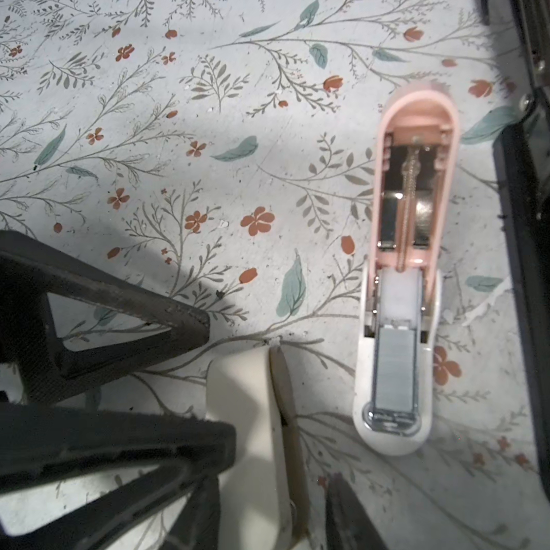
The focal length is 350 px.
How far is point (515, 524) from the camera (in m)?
0.111
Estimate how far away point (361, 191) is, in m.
0.171
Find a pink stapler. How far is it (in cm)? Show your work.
Location: (417, 129)
Endpoints: (386, 454), (423, 83)
Apparent span = sqrt((423 - 386)^2 + (454 - 83)^2) = 373 px
Real span: about 10.8 cm
Depth = focal length * real span / apparent span = 350 * 10.8 / 373 = 10.1 cm
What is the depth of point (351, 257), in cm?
16.0
